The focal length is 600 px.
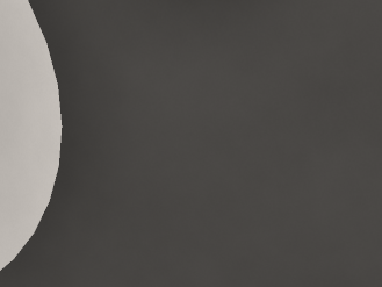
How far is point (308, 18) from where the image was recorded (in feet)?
0.786

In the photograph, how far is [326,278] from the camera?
26.5cm

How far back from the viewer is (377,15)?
233 mm

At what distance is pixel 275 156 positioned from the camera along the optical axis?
0.256 meters

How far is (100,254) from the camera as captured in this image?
0.285 metres

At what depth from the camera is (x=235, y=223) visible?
26.8 centimetres

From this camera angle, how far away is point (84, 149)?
0.274 m

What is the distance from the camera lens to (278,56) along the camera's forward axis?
24.6cm
